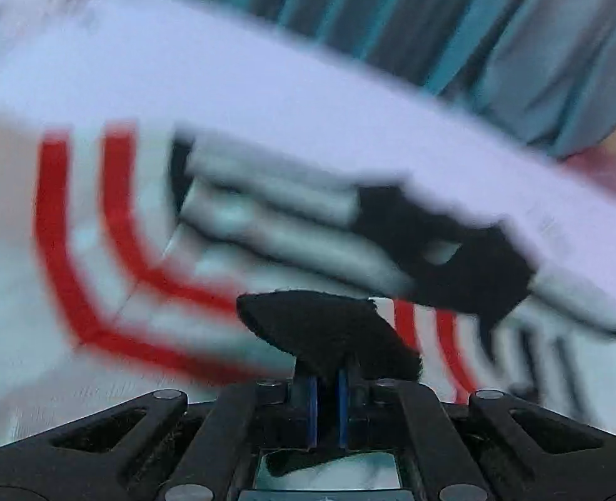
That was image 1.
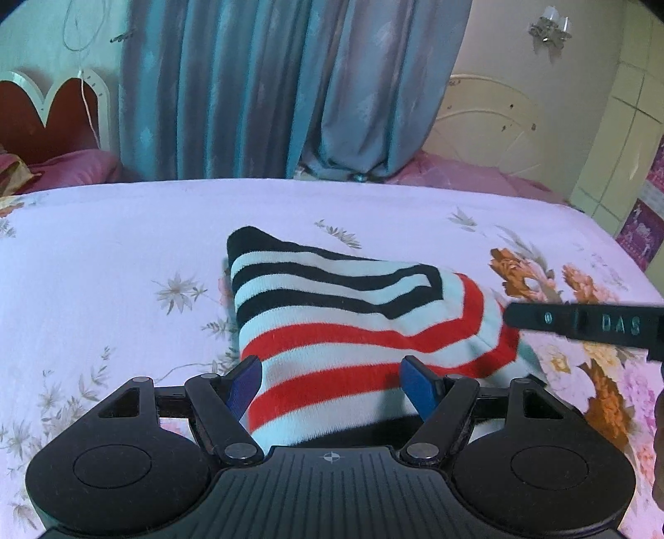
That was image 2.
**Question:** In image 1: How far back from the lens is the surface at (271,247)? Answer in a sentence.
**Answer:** Looking through the camera, the surface at (271,247) is about 25.0 cm away.

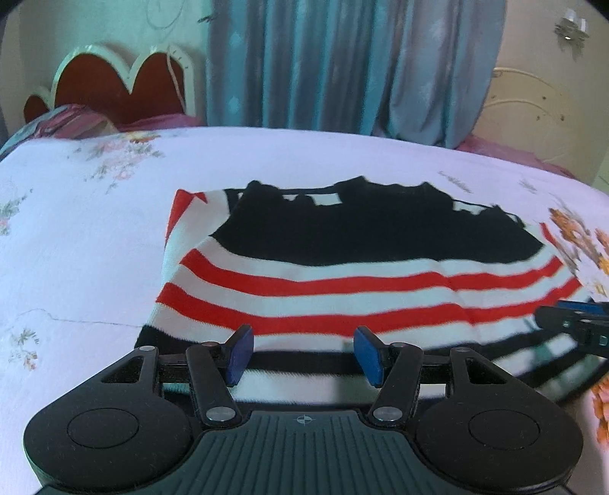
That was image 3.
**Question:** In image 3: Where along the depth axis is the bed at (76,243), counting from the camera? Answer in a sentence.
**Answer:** The bed at (76,243) lies at roughly 22.8 cm from the camera.

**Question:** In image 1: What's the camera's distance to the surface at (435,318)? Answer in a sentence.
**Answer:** In camera coordinates, the surface at (435,318) has a depth of 26.2 cm.

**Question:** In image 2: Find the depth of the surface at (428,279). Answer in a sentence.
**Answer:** Seen from the camera, the surface at (428,279) lies at a depth of 27.1 cm.

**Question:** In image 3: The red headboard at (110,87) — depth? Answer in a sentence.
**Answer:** The depth of the red headboard at (110,87) is 108.6 cm.

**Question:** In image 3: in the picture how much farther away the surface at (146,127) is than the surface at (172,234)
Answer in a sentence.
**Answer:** Subtracting the depth of the surface at (172,234) from that of the surface at (146,127) gives 96.8 cm.

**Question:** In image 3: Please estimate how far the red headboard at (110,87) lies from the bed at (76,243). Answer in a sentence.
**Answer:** A string stretched from the red headboard at (110,87) to the bed at (76,243) would measure 154.1 cm.

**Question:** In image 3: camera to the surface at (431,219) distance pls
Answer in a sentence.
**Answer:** Along the camera's viewing axis, the surface at (431,219) is 29.0 cm out.

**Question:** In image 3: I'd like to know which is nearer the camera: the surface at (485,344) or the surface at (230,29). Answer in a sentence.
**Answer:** When the surface at (485,344) and the surface at (230,29) are compared by distance to the camera, the closer is the surface at (485,344).

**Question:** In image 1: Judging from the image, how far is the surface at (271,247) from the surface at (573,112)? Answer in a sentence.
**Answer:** The estimated distance from the surface at (573,112) to the surface at (271,247) is 137.7 cm.

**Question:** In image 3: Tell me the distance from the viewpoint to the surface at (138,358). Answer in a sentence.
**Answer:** The distance between the lens and the surface at (138,358) is 8.4 cm.

